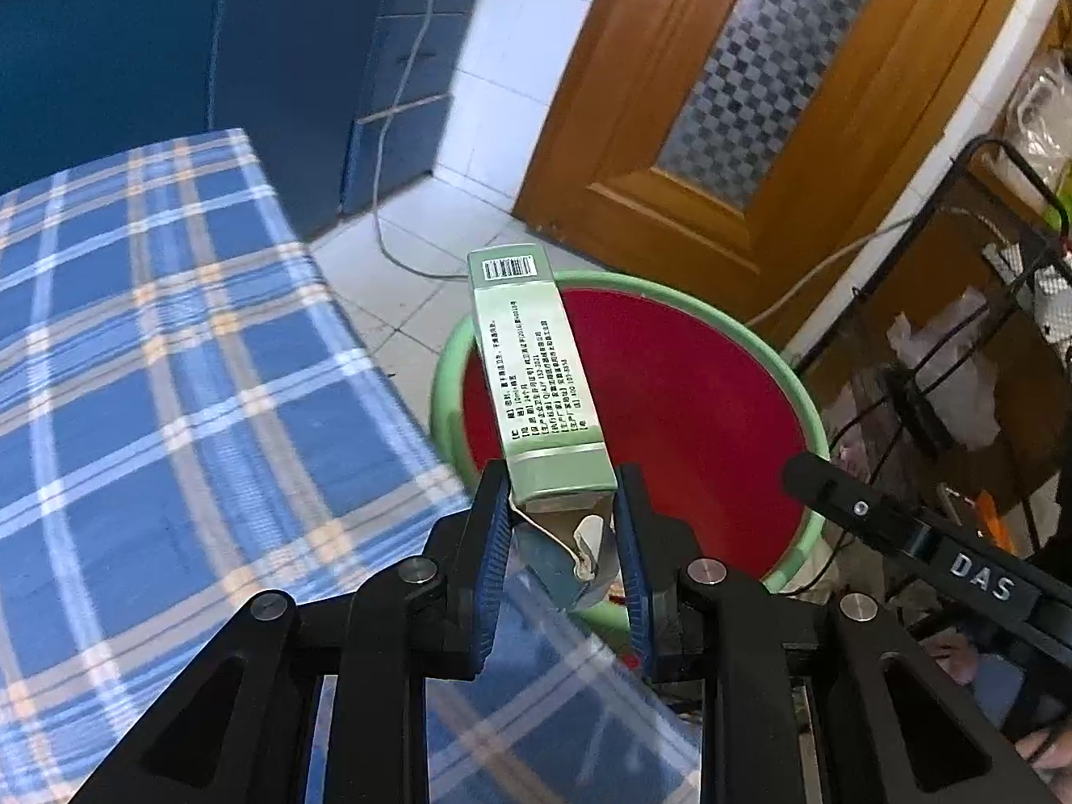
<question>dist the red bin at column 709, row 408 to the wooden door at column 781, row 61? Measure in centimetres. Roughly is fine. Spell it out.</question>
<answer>ninety-three centimetres</answer>
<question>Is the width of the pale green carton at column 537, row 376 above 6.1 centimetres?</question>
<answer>nope</answer>
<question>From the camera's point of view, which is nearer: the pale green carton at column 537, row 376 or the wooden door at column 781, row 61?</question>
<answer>the pale green carton</answer>
